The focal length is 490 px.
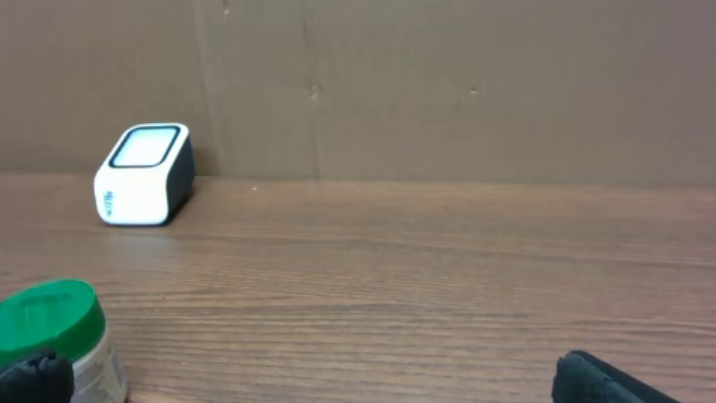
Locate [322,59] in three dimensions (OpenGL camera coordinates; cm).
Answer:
(-4.3, 17.3, -58.8)

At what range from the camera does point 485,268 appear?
45.2 cm

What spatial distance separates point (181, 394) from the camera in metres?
0.33

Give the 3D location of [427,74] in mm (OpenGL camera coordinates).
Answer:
(81, 148, -575)

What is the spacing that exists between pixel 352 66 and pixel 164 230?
0.961 feet

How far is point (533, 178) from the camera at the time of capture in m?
0.61

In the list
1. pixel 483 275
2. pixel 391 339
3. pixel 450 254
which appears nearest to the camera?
pixel 391 339

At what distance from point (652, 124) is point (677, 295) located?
0.23 m

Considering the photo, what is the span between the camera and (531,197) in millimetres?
578

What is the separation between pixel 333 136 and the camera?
2.067 ft

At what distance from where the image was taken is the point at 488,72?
1.847 feet

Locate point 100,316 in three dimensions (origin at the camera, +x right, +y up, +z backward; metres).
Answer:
(-0.159, -0.071, -0.289)

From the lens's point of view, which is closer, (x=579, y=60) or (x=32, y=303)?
(x=32, y=303)

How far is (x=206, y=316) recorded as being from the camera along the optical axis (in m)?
0.40

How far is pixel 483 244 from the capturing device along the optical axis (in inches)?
19.30

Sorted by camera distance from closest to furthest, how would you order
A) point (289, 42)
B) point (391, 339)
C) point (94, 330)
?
1. point (94, 330)
2. point (391, 339)
3. point (289, 42)

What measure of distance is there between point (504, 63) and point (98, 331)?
18.91 inches

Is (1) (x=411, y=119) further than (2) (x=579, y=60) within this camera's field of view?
Yes

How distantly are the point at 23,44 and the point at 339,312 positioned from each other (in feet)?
2.04

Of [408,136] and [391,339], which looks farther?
[408,136]

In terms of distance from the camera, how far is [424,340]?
37.1cm

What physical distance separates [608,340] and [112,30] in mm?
657

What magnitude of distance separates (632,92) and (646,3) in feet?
0.30
